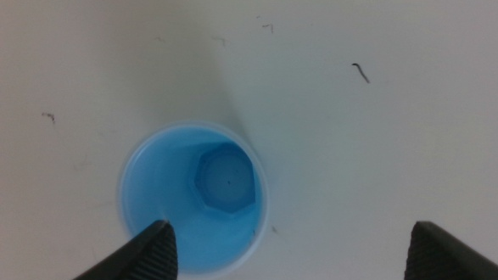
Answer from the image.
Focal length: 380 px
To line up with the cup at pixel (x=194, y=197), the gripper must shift left.
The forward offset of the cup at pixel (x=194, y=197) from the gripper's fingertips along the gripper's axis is 0.119m.
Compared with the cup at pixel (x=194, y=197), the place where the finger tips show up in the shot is lower.
